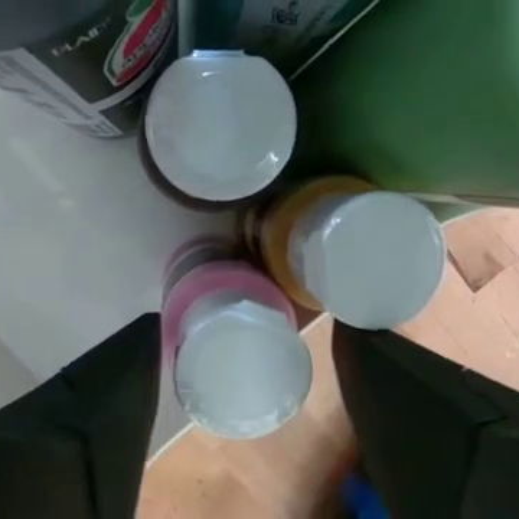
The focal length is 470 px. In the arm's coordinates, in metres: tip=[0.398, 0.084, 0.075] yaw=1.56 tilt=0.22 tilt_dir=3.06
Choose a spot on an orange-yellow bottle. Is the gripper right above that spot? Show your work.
Orange-yellow bottle: pixel (361, 260)
Where the gripper would land: (259, 334)
Error right in the picture ≈ 0.016 m
Error up in the picture ≈ 0.020 m
Picture right, in the arm's axes = (cos(yaw), sin(yaw)) = (cos(1.56), sin(1.56)) = (0.011, 1.000)
Picture up, in the arm's axes = (-sin(yaw), cos(yaw)) = (-1.000, 0.011)
Move = error right × picture right + error up × picture up = 0.016 × (0.011, 1.000) + 0.020 × (-1.000, 0.011) = (-0.020, 0.016) m
New position = tip + move = (0.398, 0.084) + (-0.020, 0.016) = (0.378, 0.100) m
Length of the move = √((-0.020)² + 0.016²) = 0.026 m
Lined up (within 0.02 m)? 0.026 ≥ 0.02, so no
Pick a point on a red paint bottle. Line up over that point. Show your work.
Red paint bottle: pixel (238, 359)
Where the gripper would land: (259, 334)
Error right in the picture ≈ -0.007 m
Error up in the picture ≈ 0.003 m
Picture right, in the arm's axes = (cos(yaw), sin(yaw)) = (cos(1.56), sin(1.56)) = (0.011, 1.000)
Picture up, in the arm's axes = (-sin(yaw), cos(yaw)) = (-1.000, 0.011)
Move = error right × picture right + error up × picture up = -0.007 × (0.011, 1.000) + 0.003 × (-1.000, 0.011) = (-0.003, -0.007) m
New position = tip + move = (0.398, 0.084) + (-0.003, -0.007) = (0.395, 0.077) m
Length of the move = √((-0.003)² + (-0.007)²) = 0.008 m
Lined up before the move (within 0.02 m)? 0.008 < 0.02, so yes
